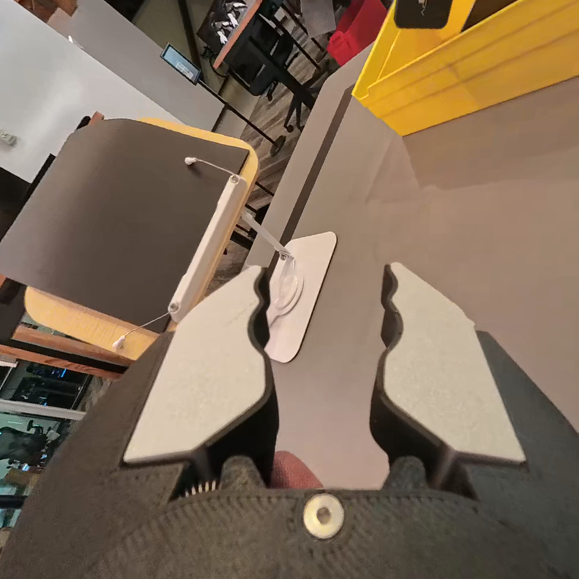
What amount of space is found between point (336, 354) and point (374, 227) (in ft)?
0.618

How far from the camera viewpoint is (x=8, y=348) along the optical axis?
2.091 m

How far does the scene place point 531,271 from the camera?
0.253 m

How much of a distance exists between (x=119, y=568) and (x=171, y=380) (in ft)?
0.123

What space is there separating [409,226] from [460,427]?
370mm

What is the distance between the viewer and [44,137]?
397.2 centimetres

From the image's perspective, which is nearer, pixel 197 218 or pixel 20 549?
pixel 20 549

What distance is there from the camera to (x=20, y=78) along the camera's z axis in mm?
3868

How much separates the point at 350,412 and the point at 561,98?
393 mm

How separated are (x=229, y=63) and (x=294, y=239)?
2752 mm

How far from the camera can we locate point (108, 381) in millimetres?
5119

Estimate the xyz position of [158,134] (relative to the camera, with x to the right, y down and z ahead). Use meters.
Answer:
(-0.195, -0.236, 0.520)

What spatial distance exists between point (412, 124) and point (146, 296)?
0.439 m

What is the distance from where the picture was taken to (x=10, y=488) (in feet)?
14.951

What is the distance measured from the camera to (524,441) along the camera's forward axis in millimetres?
57

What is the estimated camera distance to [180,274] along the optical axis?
0.438 meters

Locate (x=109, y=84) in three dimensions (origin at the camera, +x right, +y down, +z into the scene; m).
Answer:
(-2.174, -2.522, 4.273)

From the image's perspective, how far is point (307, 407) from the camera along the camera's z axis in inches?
16.18

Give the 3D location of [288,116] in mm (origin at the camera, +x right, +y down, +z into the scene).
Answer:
(8, -1653, 3120)
